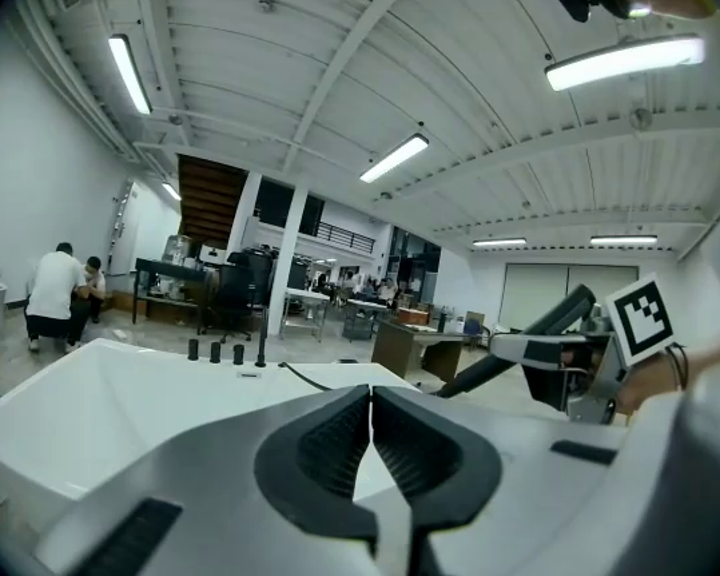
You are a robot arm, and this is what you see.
**Question:** Which one's nearer, pixel 338,348 or pixel 315,221?
(A) pixel 338,348
(B) pixel 315,221
**Answer:** (A)

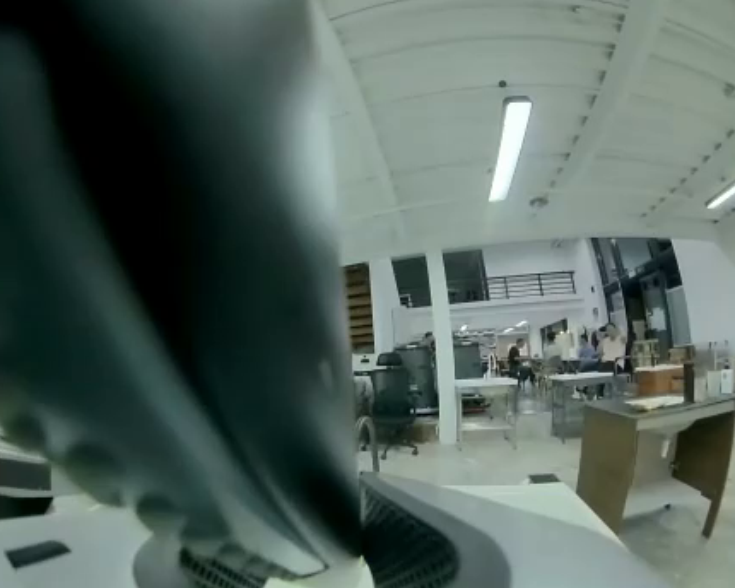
**Question:** Which one's nearer, pixel 349,243 or pixel 467,382?
(A) pixel 349,243
(B) pixel 467,382
**Answer:** (B)

